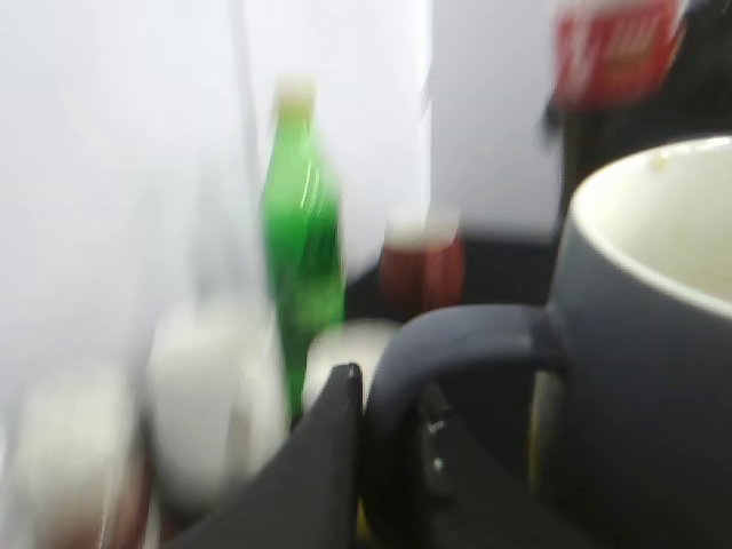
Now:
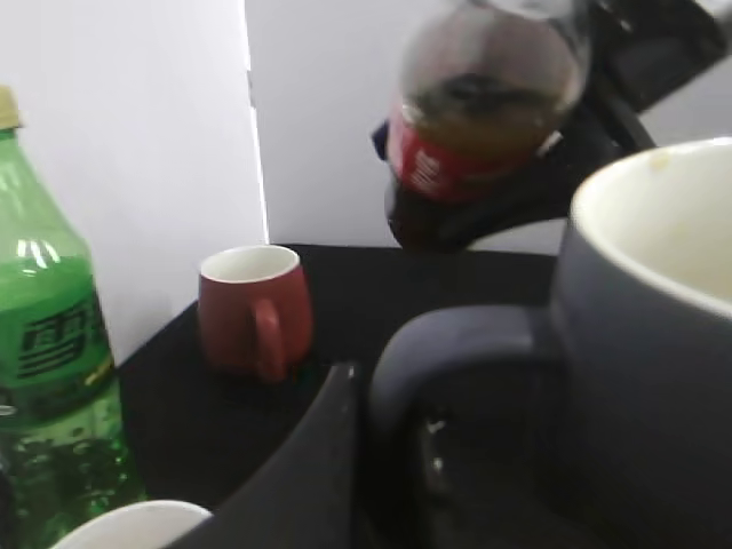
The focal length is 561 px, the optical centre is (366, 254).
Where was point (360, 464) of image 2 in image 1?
on the gripper
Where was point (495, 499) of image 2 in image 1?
on the gripper
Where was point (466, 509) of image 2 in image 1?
on the gripper
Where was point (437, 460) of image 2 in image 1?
on the gripper
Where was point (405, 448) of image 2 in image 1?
on the gripper
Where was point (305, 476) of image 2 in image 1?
on the gripper
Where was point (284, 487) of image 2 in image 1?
on the gripper
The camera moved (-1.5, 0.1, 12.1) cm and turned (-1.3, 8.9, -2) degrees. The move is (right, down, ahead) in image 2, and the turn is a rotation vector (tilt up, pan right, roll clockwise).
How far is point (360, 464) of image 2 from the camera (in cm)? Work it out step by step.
Match in image 1: it moves with the camera, so can't triangulate
Depth by eye: about 9.7 cm
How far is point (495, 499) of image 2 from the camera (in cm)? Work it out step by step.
Match in image 1: it moves with the camera, so can't triangulate
Depth by eye: about 7.3 cm
